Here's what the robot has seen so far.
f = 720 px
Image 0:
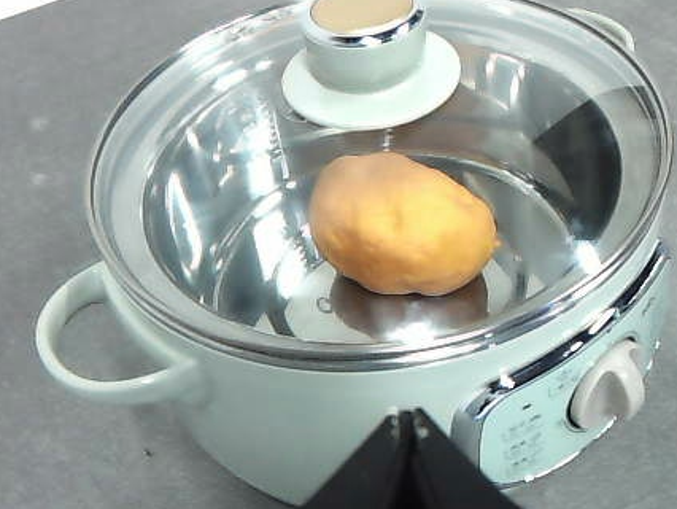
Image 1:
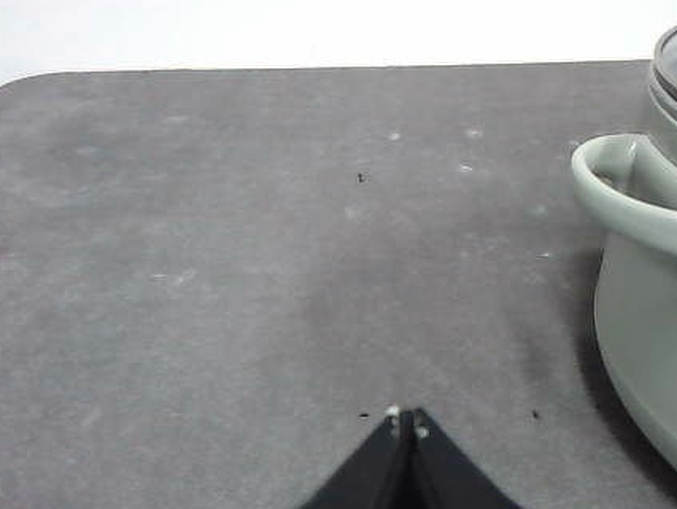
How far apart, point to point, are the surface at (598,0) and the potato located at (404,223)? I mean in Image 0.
0.405 m

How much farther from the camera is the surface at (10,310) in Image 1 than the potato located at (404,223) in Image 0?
0.072 m

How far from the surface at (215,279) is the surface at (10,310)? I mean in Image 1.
0.103 m

